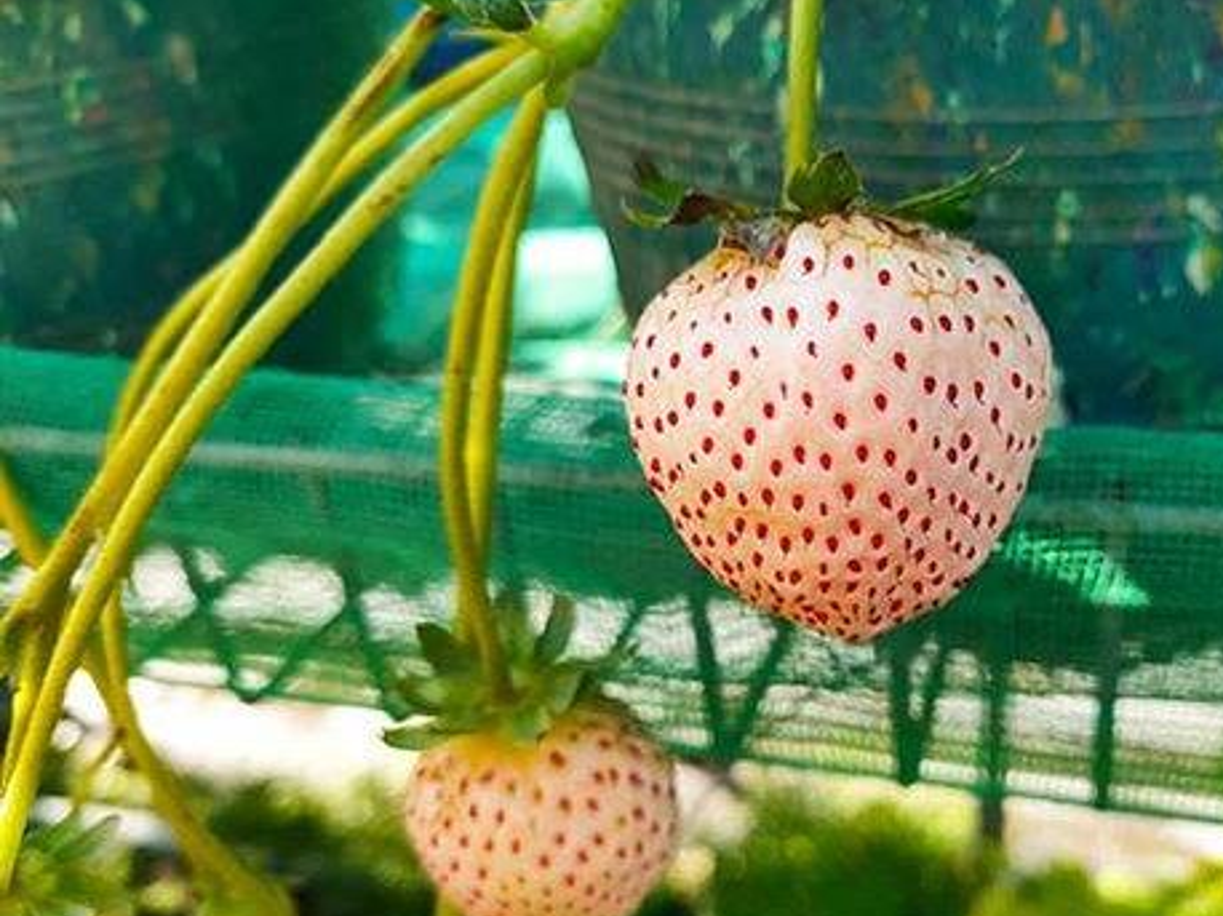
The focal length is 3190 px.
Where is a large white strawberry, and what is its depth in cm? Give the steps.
Location: (842, 415)
Edge pixels: (671, 516), (1029, 303)
Apparent size = √((1029 − 671)² + (516 − 303)²) = 417 px
Actual size ≈ 3.8 cm
Depth = focal length × actual size ÷ apparent size = 3190 × 3.8 ÷ 417 = 29.1 cm
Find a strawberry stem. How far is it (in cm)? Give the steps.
Location: (465, 393)
Edge pixels: (492, 693), (530, 94)
Apparent size = √((530 − 492)² + (693 − 94)²) = 600 px
Actual size ≈ 6.2 cm
Depth = focal length × actual size ÷ apparent size = 3190 × 6.2 ÷ 600 = 33.0 cm
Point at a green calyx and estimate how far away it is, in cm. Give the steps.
Location: (807, 198)
Edge pixels: (628, 206), (1016, 164)
Apparent size = √((1016 − 628)² + (206 − 164)²) = 390 px
Actual size ≈ 3.6 cm
Depth = focal length × actual size ÷ apparent size = 3190 × 3.6 ÷ 390 = 29.4 cm
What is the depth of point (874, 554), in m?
0.30
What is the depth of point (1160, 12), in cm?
34.5
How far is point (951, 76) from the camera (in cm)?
35.3
